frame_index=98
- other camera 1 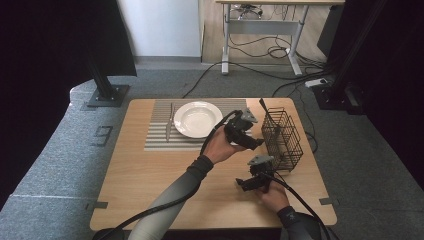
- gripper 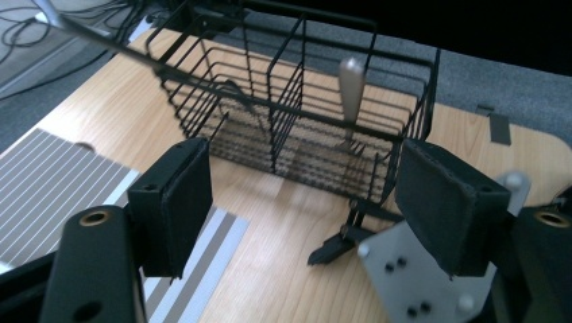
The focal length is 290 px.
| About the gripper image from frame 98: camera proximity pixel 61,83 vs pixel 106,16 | pixel 61,83 |
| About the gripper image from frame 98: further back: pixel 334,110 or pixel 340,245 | pixel 334,110 |
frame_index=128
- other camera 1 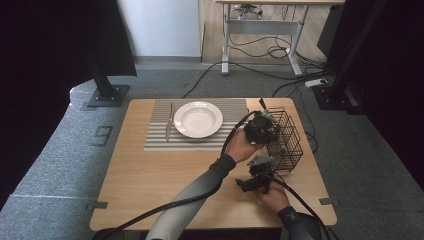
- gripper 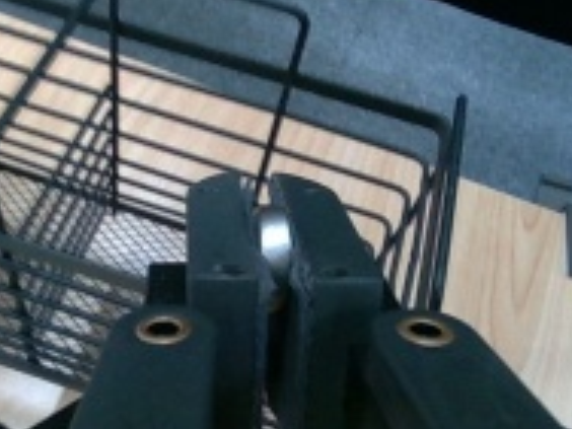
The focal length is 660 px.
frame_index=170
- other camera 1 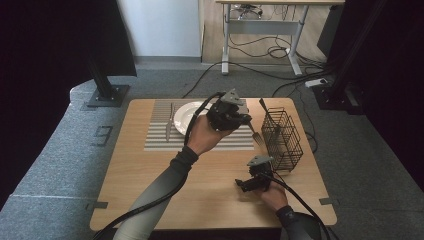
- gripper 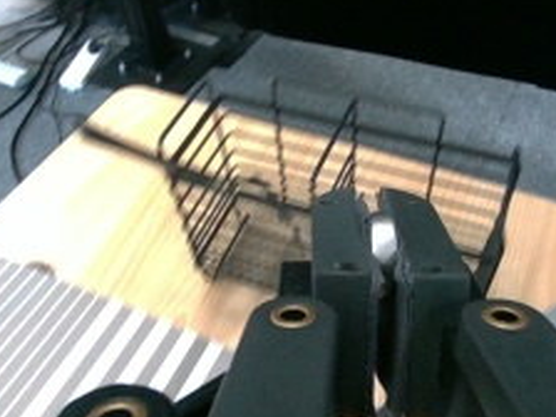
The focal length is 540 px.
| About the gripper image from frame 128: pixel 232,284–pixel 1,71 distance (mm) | 312 |
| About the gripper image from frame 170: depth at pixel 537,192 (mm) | 1311 |
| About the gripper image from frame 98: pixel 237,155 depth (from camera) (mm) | 328 |
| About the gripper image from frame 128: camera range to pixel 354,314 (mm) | 87 |
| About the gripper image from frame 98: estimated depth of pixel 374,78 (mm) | 1337 |
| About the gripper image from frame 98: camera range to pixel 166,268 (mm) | 76 |
